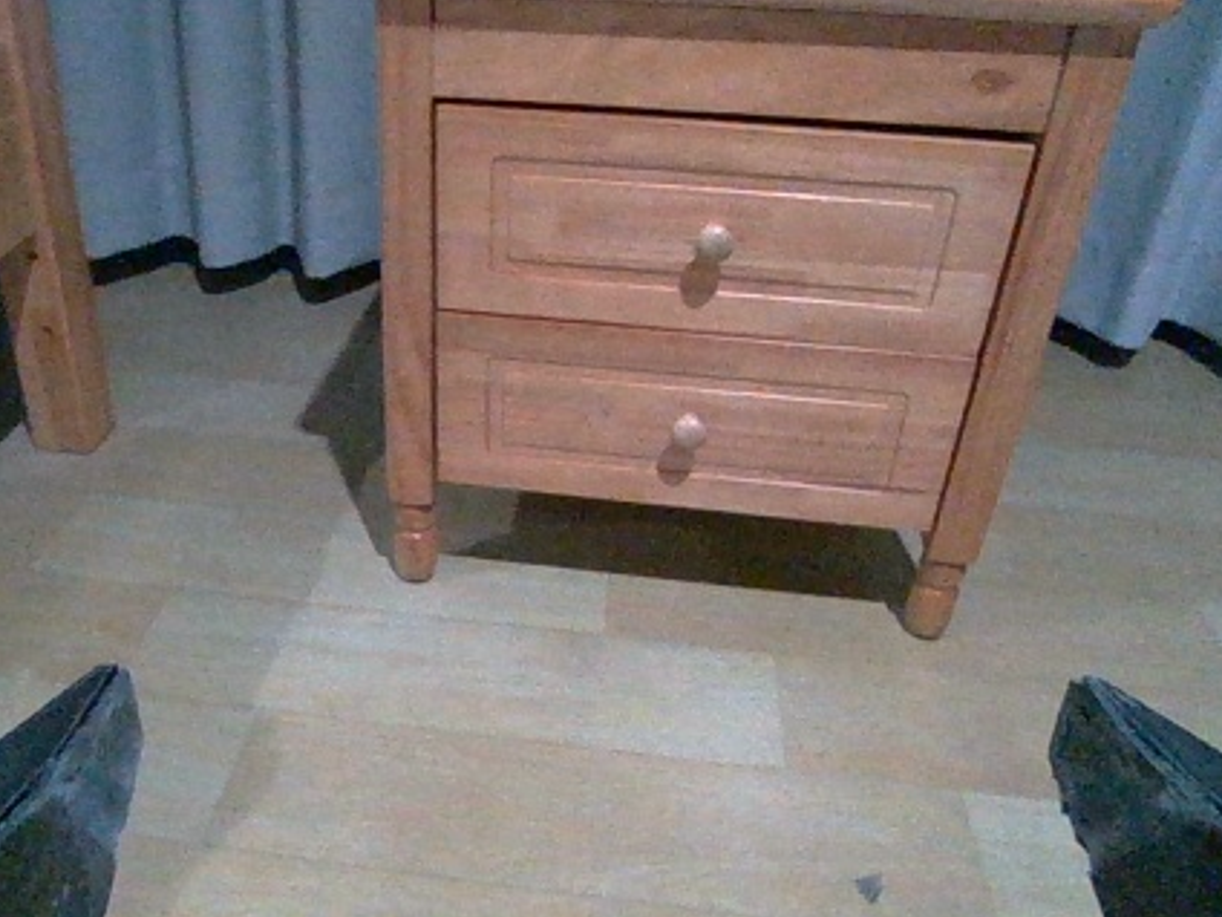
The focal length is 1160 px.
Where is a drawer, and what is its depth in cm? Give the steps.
Location: (851, 240)
Endpoints: (436, 203), (1007, 251)
Size in pixels = √((1007 − 436)² + (251 − 203)²) = 573 px
True size ≈ 36.6 cm
Depth = focal length × true size ÷ size in pixels = 1160 × 36.6 ÷ 573 = 74.1 cm
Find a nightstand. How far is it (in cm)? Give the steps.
Location: (736, 185)
Endpoints: (386, 208), (1059, 283)
Size in pixels = √((1059 − 386)² + (283 − 208)²) = 677 px
True size ≈ 42.9 cm
Depth = focal length × true size ÷ size in pixels = 1160 × 42.9 ÷ 677 = 73.5 cm
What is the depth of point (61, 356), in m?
1.032
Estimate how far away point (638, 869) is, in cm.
70.1
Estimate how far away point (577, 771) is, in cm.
77.5
